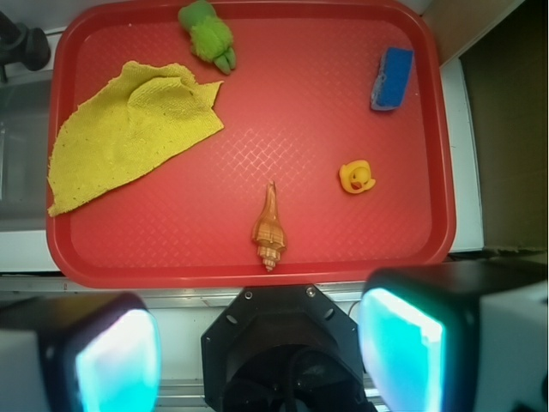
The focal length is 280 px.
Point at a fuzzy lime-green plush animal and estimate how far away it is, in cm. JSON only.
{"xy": [207, 33], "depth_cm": 28.9}
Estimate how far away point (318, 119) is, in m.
0.312
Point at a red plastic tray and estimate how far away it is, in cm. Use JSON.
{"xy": [343, 112], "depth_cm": 31.4}
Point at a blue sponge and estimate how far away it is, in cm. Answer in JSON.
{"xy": [392, 77], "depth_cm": 29.1}
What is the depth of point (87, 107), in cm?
29.4
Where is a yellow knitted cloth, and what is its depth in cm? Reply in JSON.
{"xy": [121, 132], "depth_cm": 30.2}
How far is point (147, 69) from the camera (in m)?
0.277
